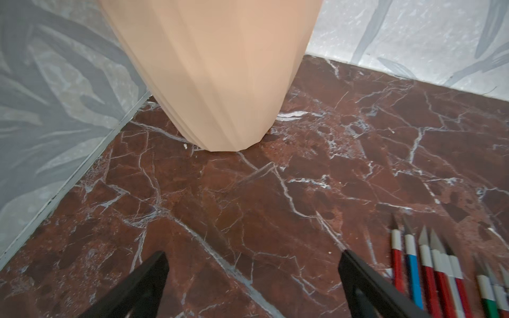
To aim the arm at the beige flower pot at (x=214, y=68), jog it 1.1 inches to the left and 3.3 inches up.
For the TCP to aim directly at the knives at (x=429, y=275), the required in-plane correction is 7.2 inches to the right and 3.8 inches down.
Depth-wise, along the approach, the beige flower pot at (x=214, y=68) lies in front of the fingers by 2.9 inches.
Counting only the direction the gripper points, the knives at (x=429, y=275) is ahead of the jaw tips by 2.0 inches.
